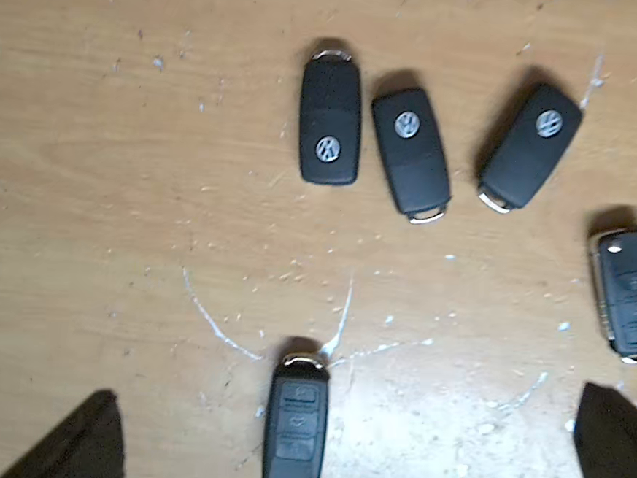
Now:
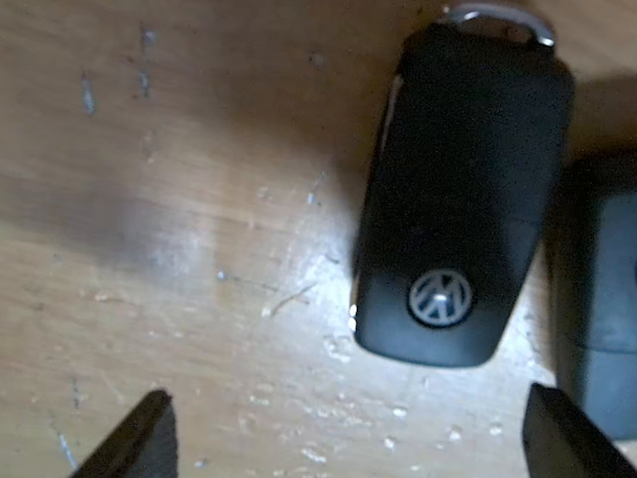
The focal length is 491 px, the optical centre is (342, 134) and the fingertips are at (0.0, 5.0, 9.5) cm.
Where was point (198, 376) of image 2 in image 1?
[243, 224]
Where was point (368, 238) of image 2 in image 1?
[300, 132]
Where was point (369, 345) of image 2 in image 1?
[306, 177]
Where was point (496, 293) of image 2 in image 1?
[349, 144]
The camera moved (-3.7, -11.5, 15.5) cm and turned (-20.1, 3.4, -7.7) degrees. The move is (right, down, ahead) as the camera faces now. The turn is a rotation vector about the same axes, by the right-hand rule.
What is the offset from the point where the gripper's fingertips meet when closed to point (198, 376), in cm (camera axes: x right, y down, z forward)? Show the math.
Match in image 1: (243, 224)
Lens distortion: small
Corrected for the turn = (243, 224) rotated by (20.1, -3.4, 7.7) degrees = (212, 34)
Shift in y = 34 - 376 = -342 px
Pixels from centre = 34 - 134 = -100 px
Depth = (focal length * move down - pixels from centre * move ahead) / shift = (491 * (-11.5) - (-100) * 15.5) / (-342) = (-5646.5 - (-1550)) / (-342) = -4096.5 / (-342) = 12.0 cm
Right of the camera ~ -3.5 cm
Down from the camera ~ 5.6 cm
From the fingertips = (right, down, depth) - fingertips = (-3.5, 5.6, 12.0) - (0.0, 5.0, 9.5) = (-3.5, 0.6, 2.5) cm
Would the fingertips close on that exact spot? no
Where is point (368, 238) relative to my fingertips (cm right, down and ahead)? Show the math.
Match in image 1: (300, 132)
Lens distortion: small
Corrected for the turn = (300, 132) rotated by (20.1, -3.4, 7.7) degrees = (279, -56)
Shift in y = -56 - 238 = -294 px
Pixels from centre = -56 - 134 = -190 px
Depth = (focal length * move down - pixels from centre * move ahead) / shift = (491 * (-11.5) - (-190) * 15.5) / (-294) = (-5646.5 - (-2945)) / (-294) = -2701.5 / (-294) = 9.2 cm
Right of the camera ~ 0.5 cm
Down from the camera ~ 1.8 cm
From the fingertips = (right, down, depth) - fingertips = (0.5, 1.8, 9.2) - (0.0, 5.0, 9.5) = (0.5, -3.2, -0.3) cm
Would the fingertips close on that exact spot? no
